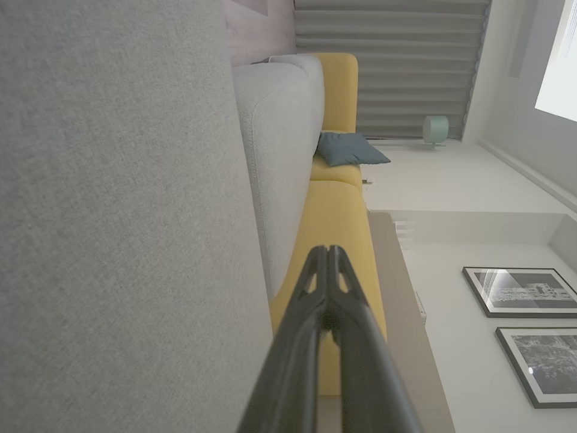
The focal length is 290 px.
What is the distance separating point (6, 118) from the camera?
0.126m

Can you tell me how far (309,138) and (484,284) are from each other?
1364 millimetres

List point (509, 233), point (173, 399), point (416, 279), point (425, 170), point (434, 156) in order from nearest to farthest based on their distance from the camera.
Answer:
point (173, 399) → point (416, 279) → point (509, 233) → point (425, 170) → point (434, 156)

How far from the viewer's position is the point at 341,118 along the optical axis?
2.698 metres

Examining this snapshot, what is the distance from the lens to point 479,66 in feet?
10.176

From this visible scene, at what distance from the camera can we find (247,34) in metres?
1.638

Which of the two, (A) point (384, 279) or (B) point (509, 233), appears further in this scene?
(B) point (509, 233)

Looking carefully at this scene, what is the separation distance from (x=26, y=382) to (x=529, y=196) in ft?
9.313

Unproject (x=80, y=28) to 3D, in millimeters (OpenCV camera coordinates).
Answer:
(-104, -94, 159)

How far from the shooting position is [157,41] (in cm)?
22.1

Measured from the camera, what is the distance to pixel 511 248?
197.6 centimetres

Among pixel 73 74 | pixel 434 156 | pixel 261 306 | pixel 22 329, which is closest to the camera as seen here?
pixel 22 329

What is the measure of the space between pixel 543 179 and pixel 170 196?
10.158ft

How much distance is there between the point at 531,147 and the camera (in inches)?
101.04

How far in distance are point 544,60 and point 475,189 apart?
1.481 metres

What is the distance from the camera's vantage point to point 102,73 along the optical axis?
0.566 feet

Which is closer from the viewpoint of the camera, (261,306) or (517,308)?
(261,306)

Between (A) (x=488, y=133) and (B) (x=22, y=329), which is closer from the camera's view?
(B) (x=22, y=329)

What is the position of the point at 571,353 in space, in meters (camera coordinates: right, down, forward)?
(1.347, 0.656, 1.177)

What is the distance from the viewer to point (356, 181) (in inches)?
71.61

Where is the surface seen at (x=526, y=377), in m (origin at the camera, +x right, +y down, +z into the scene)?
(1.037, 0.709, 1.112)

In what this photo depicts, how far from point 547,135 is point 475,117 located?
1.109m

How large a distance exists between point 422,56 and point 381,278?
2.953 meters
